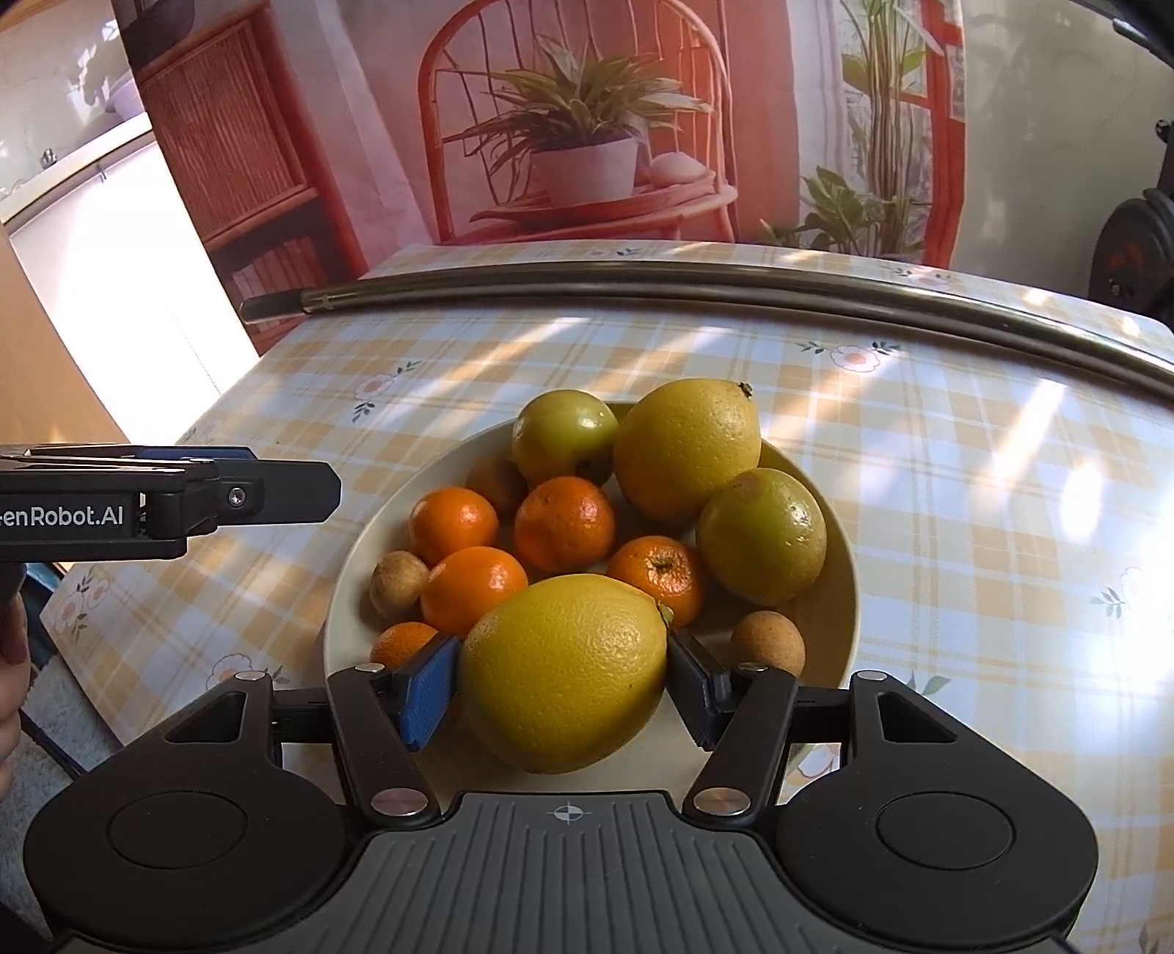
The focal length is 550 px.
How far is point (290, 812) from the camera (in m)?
0.051
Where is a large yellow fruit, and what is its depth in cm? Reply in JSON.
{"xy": [560, 674], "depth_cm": 11.0}
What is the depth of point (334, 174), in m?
0.545
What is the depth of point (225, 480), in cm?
12.4
